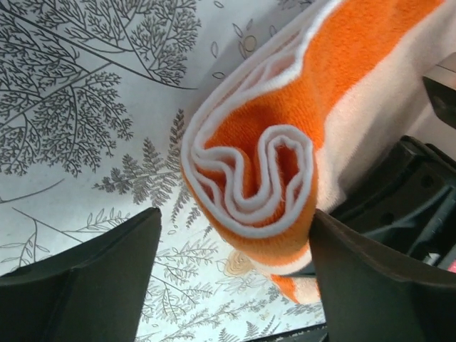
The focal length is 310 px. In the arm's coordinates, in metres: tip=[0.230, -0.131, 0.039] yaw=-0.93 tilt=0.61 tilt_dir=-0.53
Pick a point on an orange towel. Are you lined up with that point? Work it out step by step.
Orange towel: pixel (318, 103)
Going straight down, the gripper lands at: (233, 214)
Error right in the image: about 0.051 m
Error up in the image: about 0.044 m
Image right, in the arm's axes = (cos(yaw), sin(yaw)) = (cos(-0.93), sin(-0.93)) = (0.598, -0.802)
Image up, in the arm's axes = (-sin(yaw), cos(yaw)) = (0.802, 0.598)
Move = error right * image right + error up * image up = 0.051 * (0.598, -0.802) + 0.044 * (0.802, 0.598) = (0.066, -0.015) m
Target = tip + move = (0.230, -0.131) + (0.066, -0.015) = (0.296, -0.146) m
Distance to move = sqrt(0.066^2 + (-0.015)^2) = 0.068 m
Lined up (within 0.02 m)? 0.068 >= 0.02, so no
